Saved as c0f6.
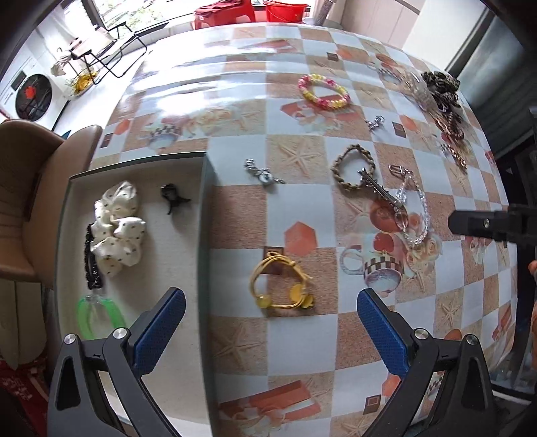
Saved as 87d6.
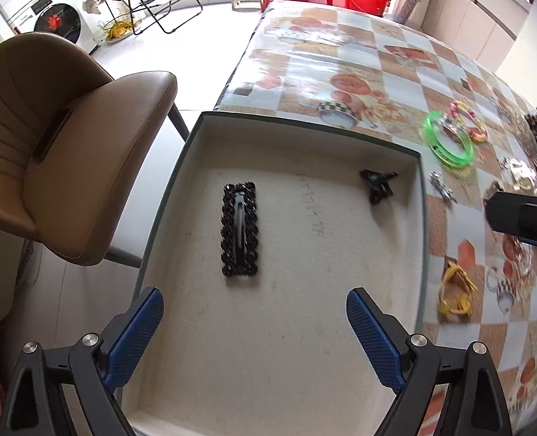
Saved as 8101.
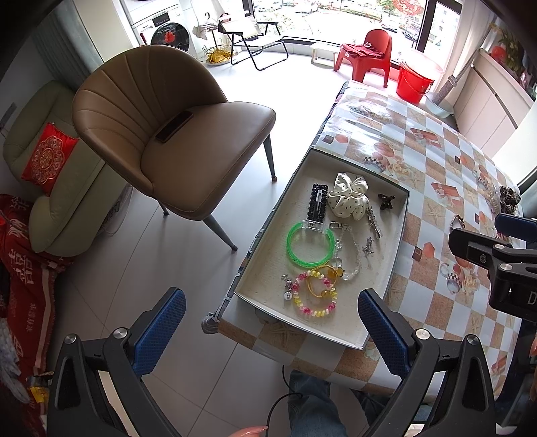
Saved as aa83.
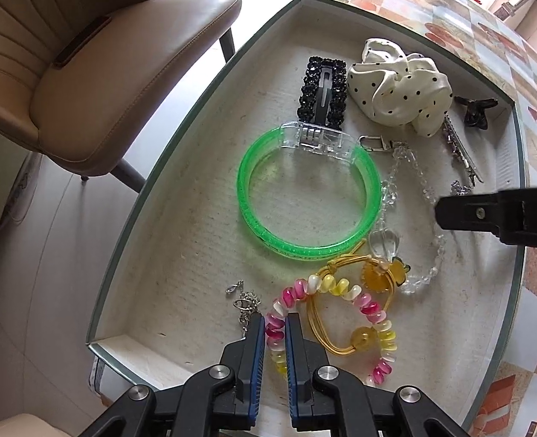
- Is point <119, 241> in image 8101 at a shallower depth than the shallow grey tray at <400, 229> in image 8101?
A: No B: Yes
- A: No
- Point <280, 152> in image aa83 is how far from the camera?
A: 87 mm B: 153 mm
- B: 153 mm
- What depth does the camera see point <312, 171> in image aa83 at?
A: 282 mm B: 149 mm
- B: 149 mm
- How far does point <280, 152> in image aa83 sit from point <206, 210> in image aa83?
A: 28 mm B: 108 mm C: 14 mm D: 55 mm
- D: 55 mm
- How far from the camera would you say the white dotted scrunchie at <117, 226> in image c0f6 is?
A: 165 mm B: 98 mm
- A: 165 mm
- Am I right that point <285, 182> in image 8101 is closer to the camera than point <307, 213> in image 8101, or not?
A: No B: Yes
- A: No
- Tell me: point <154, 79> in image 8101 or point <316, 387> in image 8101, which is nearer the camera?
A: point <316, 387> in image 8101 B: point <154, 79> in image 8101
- A: point <316, 387> in image 8101
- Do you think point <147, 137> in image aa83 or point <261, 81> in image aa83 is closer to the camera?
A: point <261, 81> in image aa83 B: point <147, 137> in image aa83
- A: point <261, 81> in image aa83
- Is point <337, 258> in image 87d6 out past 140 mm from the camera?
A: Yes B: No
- A: Yes
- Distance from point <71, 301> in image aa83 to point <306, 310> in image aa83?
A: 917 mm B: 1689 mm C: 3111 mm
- A: 917 mm
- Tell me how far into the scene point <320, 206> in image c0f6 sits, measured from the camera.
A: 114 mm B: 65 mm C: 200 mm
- C: 200 mm
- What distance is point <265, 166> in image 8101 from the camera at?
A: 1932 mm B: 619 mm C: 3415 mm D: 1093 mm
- D: 1093 mm
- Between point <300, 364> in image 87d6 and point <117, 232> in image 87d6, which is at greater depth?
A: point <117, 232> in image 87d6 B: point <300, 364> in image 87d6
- A: point <117, 232> in image 87d6
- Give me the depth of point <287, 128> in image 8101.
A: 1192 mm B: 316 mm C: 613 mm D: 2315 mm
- A: 1192 mm
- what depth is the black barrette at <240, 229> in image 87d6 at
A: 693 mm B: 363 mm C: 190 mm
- C: 190 mm
